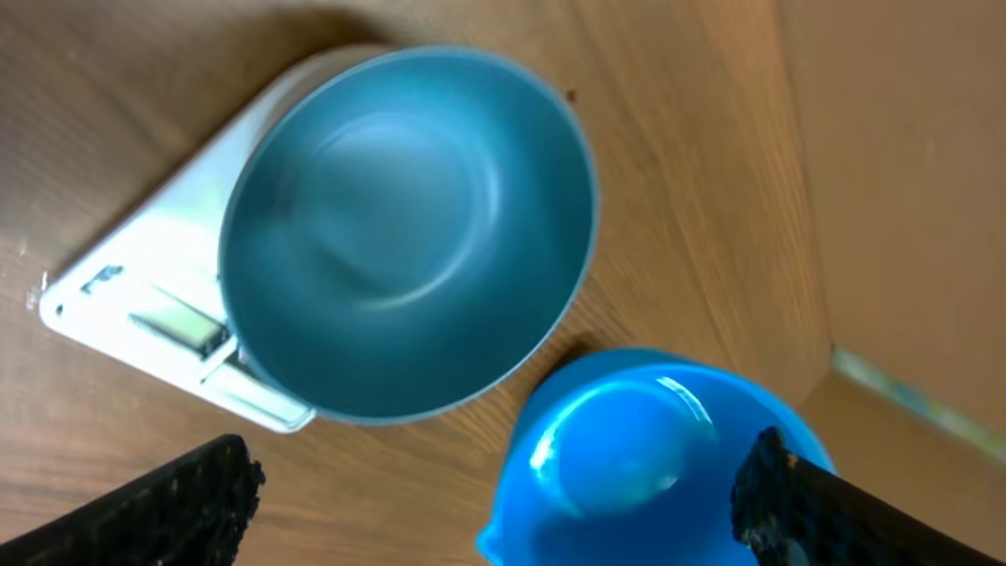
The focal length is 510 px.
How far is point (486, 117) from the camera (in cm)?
24.4
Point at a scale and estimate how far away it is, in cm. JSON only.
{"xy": [134, 301], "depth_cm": 23.7}
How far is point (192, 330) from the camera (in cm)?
25.6
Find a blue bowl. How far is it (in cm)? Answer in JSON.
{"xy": [411, 222], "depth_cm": 27.2}
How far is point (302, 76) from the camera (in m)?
0.228
